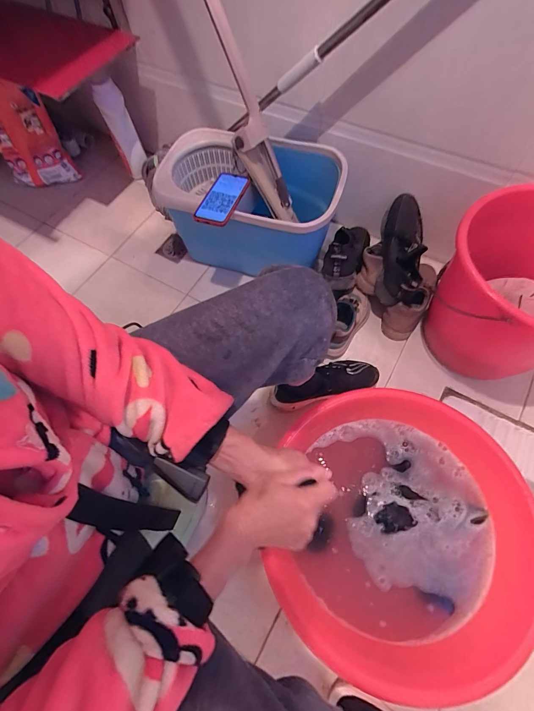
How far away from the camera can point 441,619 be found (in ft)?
1.935

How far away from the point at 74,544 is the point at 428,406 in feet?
2.041

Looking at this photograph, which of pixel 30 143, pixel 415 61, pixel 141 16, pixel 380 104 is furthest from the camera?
pixel 30 143

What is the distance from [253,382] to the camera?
405 millimetres

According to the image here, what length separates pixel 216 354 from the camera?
386 millimetres

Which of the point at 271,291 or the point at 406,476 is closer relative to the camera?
the point at 271,291

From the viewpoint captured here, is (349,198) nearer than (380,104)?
No

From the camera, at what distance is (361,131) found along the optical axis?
32.43 inches

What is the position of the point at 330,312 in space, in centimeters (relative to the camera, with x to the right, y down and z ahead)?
(7.3, -5.0, 38.4)

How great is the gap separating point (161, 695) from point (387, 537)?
51.0cm

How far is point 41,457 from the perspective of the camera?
230mm

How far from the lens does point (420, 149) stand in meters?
0.783

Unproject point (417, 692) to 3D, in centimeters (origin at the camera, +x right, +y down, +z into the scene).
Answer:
(21.9, 49.0, 48.4)

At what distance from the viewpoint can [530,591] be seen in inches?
21.97

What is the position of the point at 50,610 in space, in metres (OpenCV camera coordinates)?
(-0.206, 0.242, 0.316)

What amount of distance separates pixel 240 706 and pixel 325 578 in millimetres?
385

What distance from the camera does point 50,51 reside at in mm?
800

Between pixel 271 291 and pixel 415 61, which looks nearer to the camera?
pixel 271 291

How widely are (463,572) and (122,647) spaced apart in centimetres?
61.5

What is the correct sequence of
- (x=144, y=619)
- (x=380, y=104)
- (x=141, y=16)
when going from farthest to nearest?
(x=141, y=16), (x=380, y=104), (x=144, y=619)

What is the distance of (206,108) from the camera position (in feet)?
3.292

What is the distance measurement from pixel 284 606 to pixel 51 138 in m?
1.510

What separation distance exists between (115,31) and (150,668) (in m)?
1.335
